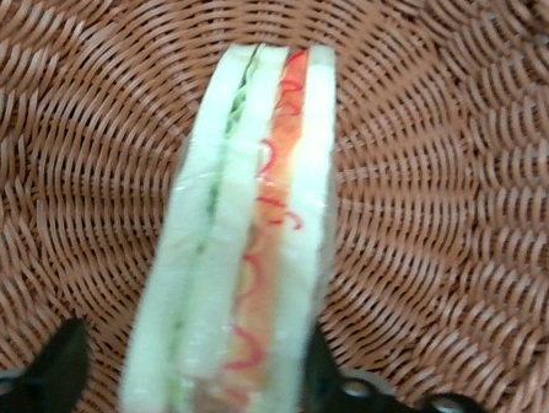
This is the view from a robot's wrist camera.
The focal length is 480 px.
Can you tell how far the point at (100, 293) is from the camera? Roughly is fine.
23 cm.

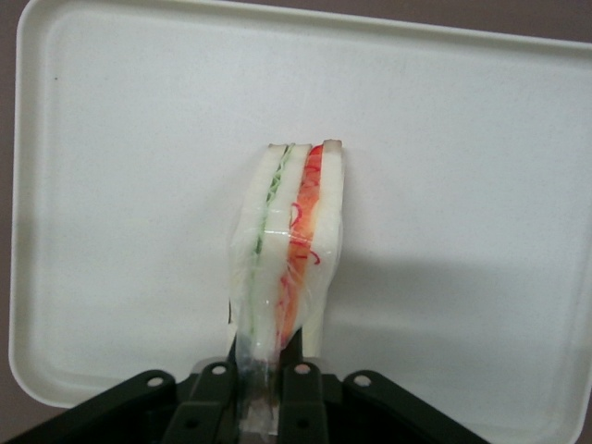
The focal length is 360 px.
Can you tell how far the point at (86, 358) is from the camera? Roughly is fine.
24 cm.

